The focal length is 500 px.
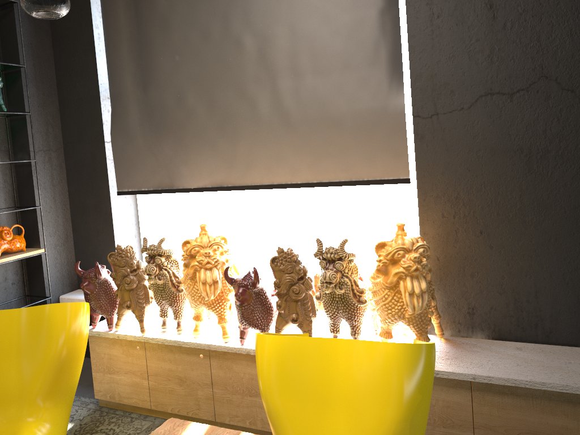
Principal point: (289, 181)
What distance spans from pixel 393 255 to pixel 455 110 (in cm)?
83

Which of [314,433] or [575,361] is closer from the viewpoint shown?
[314,433]

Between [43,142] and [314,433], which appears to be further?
[43,142]

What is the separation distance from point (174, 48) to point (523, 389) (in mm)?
2808

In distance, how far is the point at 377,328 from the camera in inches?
105

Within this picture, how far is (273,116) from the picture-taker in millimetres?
3135

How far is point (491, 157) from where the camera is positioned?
243 cm

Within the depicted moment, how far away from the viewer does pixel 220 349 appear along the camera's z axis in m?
2.68

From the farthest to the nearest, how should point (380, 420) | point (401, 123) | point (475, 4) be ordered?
1. point (401, 123)
2. point (475, 4)
3. point (380, 420)

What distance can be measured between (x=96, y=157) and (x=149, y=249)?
1.32m

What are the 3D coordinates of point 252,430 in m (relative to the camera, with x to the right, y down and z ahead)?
(-0.20, 1.35, 2.72)

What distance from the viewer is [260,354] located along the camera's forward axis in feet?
5.88

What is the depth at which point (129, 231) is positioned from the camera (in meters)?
3.94

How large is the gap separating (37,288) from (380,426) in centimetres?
308

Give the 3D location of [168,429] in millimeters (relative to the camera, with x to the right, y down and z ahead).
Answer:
(-560, 1142, 2308)

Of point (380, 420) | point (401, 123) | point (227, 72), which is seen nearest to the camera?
point (380, 420)

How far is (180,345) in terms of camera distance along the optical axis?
2.79 m

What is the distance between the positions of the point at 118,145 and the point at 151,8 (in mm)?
1005

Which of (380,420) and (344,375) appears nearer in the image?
(380,420)

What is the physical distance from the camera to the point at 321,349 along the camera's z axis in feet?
5.80

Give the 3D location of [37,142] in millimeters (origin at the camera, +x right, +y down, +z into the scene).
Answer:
(-1878, -288, 3728)

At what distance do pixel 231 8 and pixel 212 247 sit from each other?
155 centimetres

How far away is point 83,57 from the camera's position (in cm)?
376
